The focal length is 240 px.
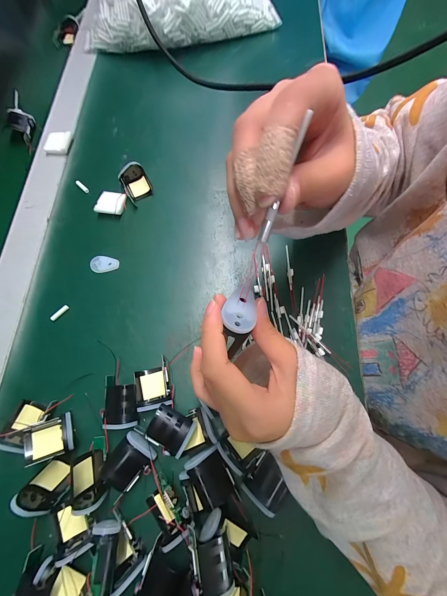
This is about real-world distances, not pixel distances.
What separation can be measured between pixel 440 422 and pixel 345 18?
0.891 m

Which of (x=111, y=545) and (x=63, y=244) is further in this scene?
(x=63, y=244)

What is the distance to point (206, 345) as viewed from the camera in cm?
13.1

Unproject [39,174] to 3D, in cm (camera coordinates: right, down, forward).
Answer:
(-26.7, -17.6, 34.7)

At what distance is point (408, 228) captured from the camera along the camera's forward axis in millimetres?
276

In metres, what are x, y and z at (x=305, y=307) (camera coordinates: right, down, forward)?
(0.096, 0.012, 0.281)

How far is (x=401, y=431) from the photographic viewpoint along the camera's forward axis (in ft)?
0.741

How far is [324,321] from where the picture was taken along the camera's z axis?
0.274 meters

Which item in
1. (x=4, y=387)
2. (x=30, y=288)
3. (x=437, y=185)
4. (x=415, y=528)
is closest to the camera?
(x=415, y=528)

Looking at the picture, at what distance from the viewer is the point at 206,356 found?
129mm

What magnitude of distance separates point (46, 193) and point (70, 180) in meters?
0.039

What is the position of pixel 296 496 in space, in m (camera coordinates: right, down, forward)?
(0.062, 0.170, 0.197)

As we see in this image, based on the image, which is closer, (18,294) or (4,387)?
(4,387)

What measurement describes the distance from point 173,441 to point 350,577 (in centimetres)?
19.5

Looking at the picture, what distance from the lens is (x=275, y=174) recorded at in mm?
100

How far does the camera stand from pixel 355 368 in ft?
0.854

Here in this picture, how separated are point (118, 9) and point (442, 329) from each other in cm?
62.2

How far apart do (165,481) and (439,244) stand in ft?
1.049

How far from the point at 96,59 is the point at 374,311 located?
60.1cm

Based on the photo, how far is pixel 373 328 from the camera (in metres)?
0.264

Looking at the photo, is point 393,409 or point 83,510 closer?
point 83,510

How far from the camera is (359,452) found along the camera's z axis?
0.151 metres

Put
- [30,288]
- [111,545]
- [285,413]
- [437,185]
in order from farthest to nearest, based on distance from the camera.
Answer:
[30,288], [437,185], [111,545], [285,413]
